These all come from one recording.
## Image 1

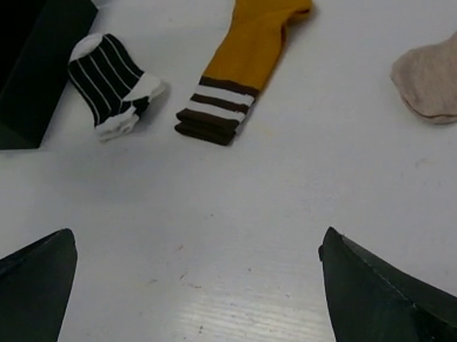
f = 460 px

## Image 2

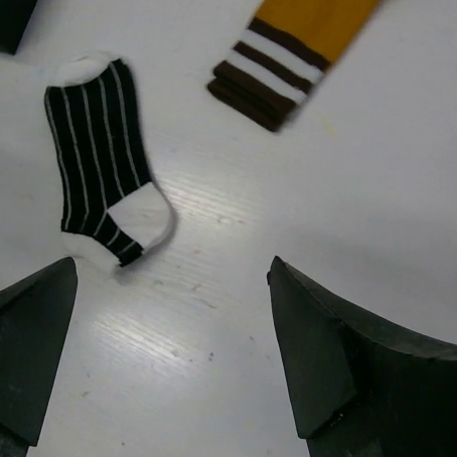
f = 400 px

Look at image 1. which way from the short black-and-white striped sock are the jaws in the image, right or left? right
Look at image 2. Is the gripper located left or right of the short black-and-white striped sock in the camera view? right
